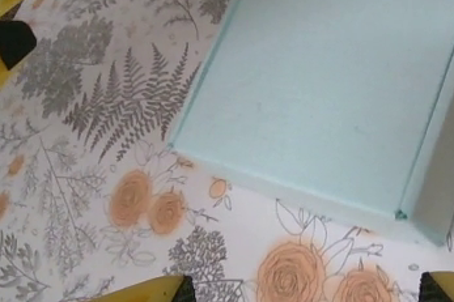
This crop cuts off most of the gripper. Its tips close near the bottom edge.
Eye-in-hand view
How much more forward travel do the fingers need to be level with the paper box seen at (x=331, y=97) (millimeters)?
140 millimeters
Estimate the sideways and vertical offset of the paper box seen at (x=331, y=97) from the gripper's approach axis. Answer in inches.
0.5 inches to the right, 0.9 inches down
